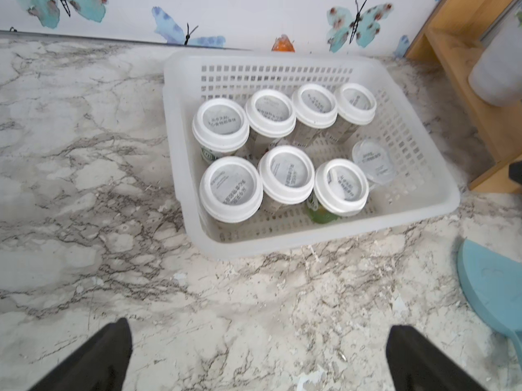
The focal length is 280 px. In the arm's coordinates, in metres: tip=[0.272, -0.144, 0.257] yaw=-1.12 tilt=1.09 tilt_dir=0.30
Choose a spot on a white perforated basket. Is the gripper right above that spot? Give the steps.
White perforated basket: at (203, 75)
Spot straight below the gripper: (197, 368)
Offset right in the picture ~ -0.036 m (as if seen from straight overhead; perspective puts the point's pixel right of the landing spot)
Offset up in the picture ~ 0.318 m
Picture right, in the arm's axes = (cos(yaw), sin(yaw)) = (cos(-1.12), sin(-1.12)) = (0.436, -0.900)
Picture up, in the arm's axes = (-sin(yaw), cos(yaw)) = (0.900, 0.436)
Move = offset right * picture right + offset up * picture up = -0.036 * (0.436, -0.900) + 0.318 * (0.900, 0.436) = (0.271, 0.171) m
Target = tip + move = (0.272, -0.144) + (0.271, 0.171) = (0.543, 0.027) m
Length of the move = sqrt(0.271**2 + 0.171**2) = 0.320 m
Lined up (within 0.02 m)? 0.320 >= 0.02, so no
